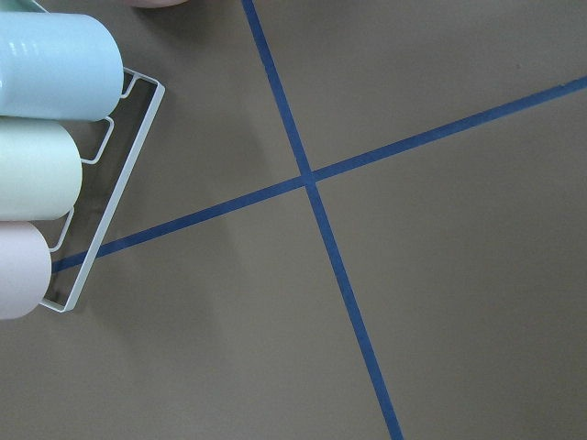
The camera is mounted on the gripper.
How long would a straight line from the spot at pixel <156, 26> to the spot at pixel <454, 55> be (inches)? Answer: around 10.8 in
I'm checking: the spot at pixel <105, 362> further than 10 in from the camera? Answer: yep
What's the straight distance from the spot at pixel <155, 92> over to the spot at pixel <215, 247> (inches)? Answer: around 6.0 in
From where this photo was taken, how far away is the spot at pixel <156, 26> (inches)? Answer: around 15.8 in
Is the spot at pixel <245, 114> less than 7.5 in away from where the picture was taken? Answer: nope
